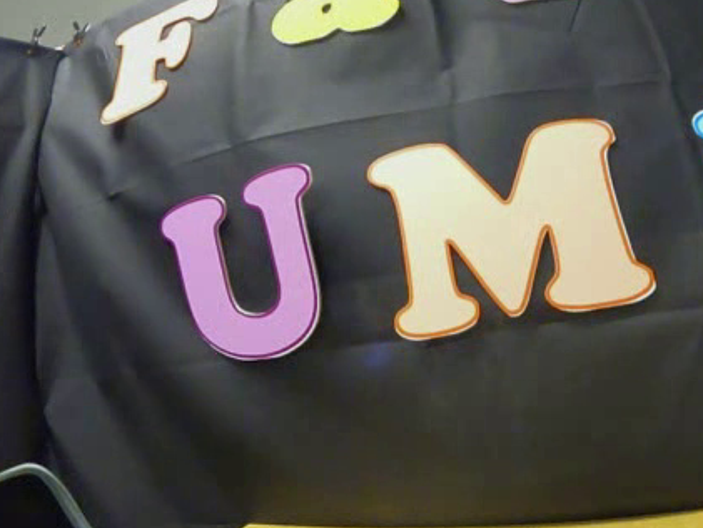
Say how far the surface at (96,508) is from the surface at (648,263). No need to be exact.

1.25 m

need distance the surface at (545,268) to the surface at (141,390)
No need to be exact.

0.80 m

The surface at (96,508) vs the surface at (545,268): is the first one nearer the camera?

No

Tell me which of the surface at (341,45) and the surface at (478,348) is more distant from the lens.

The surface at (341,45)

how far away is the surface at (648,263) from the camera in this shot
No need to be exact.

0.67 m

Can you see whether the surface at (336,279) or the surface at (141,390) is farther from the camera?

The surface at (141,390)

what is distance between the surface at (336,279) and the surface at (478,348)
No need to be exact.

0.25 m

